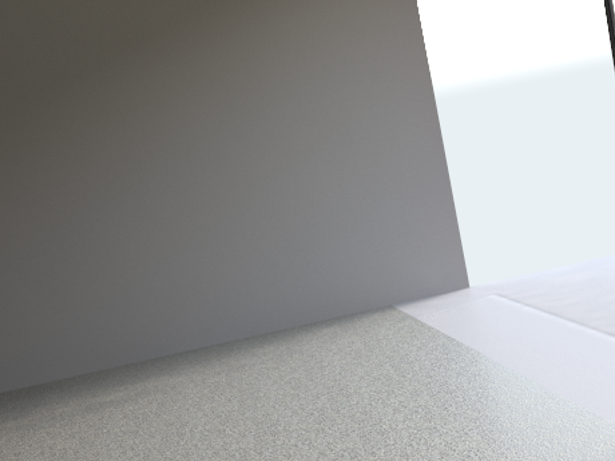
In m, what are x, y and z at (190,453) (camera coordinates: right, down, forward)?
(-0.44, 0.85, 4.46)

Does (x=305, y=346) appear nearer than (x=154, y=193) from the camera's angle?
Yes

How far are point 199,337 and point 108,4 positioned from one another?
1.94 metres

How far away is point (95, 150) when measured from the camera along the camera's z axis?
22.1ft

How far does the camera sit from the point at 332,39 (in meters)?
6.90

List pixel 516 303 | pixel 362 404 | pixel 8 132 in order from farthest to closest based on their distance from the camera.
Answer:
pixel 8 132
pixel 516 303
pixel 362 404

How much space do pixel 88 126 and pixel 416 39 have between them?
1.95 meters

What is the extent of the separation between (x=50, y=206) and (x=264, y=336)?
1412 mm

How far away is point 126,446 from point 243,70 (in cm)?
275

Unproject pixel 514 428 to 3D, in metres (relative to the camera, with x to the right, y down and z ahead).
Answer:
(0.69, 0.66, 3.92)

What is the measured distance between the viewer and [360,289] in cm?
700

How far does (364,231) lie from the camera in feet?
22.9

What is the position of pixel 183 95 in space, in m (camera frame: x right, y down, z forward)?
(-0.70, -0.76, 6.80)

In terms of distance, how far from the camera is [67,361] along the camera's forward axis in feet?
22.3

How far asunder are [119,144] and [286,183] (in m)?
0.97

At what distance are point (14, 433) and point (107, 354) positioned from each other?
4.38 feet

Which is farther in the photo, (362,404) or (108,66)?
(108,66)

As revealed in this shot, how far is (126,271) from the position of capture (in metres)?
6.80

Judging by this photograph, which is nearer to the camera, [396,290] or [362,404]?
[362,404]

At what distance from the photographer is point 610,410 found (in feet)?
12.8

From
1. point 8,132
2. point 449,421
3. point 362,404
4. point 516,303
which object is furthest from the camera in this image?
point 8,132

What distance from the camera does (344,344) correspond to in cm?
608

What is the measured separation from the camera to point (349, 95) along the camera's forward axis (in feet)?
22.8
